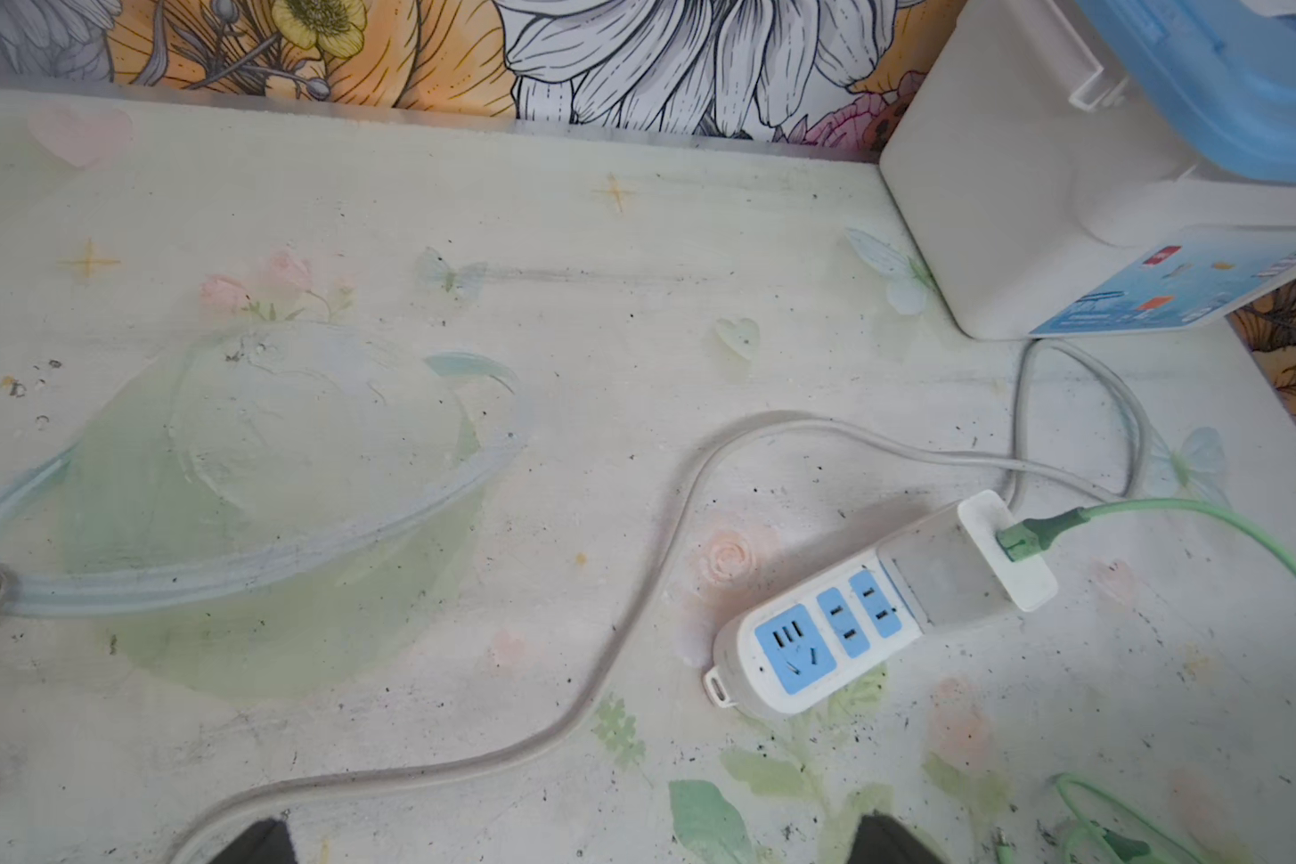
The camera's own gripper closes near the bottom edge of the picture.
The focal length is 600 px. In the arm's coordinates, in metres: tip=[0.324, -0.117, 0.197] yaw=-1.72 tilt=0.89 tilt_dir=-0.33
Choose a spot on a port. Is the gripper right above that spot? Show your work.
Port: at (790, 643)
Where the gripper would land: (486, 811)
Error right in the image ≈ 0.148 m
Error up in the image ≈ 0.073 m
Image right, in the arm's axes = (cos(yaw), sin(yaw)) = (cos(-1.72), sin(-1.72)) = (-0.149, -0.989)
Image up, in the arm's axes = (-sin(yaw), cos(yaw)) = (0.989, -0.149)
Move = error right · image right + error up · image up = 0.148 · (-0.149, -0.989) + 0.073 · (0.989, -0.149) = (0.050, -0.157) m
New position = tip + move = (0.324, -0.117) + (0.050, -0.157) = (0.374, -0.274) m
Distance to move = √(0.050² + (-0.157)²) = 0.165 m
Lined up (within 0.02 m)? 0.165 ≥ 0.02, so no
